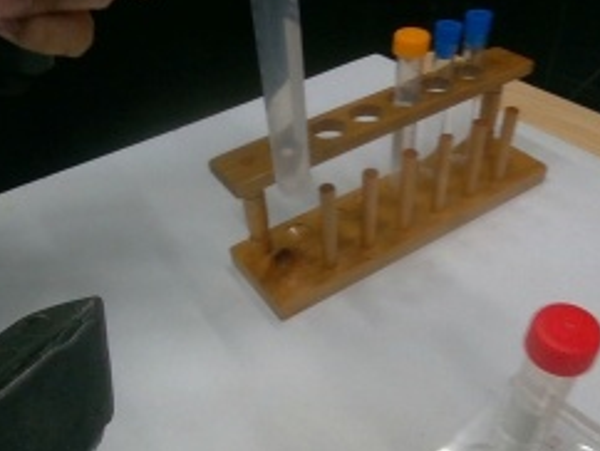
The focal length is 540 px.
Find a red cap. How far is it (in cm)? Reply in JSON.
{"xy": [564, 338], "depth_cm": 15.6}
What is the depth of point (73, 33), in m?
0.23
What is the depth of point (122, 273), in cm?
37.5
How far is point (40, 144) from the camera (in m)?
1.03
